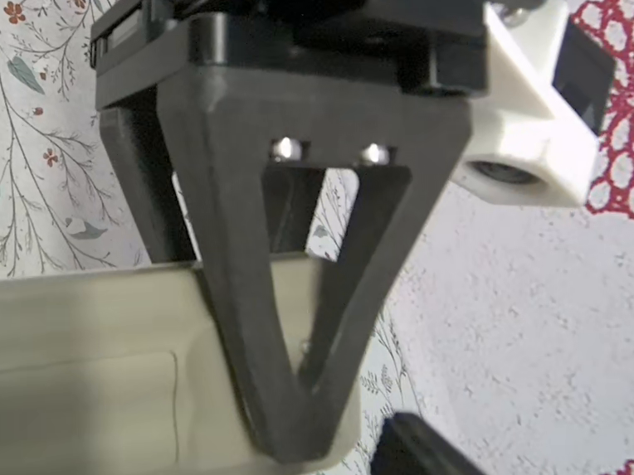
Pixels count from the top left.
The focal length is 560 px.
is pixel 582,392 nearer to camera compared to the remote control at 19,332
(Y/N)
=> N.
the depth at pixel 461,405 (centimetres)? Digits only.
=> 72.1
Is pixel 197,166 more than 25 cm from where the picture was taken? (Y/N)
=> N.
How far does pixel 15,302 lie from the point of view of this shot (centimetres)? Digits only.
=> 10.1
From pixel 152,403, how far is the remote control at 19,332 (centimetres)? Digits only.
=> 3.0
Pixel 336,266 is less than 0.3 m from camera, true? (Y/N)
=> Y.
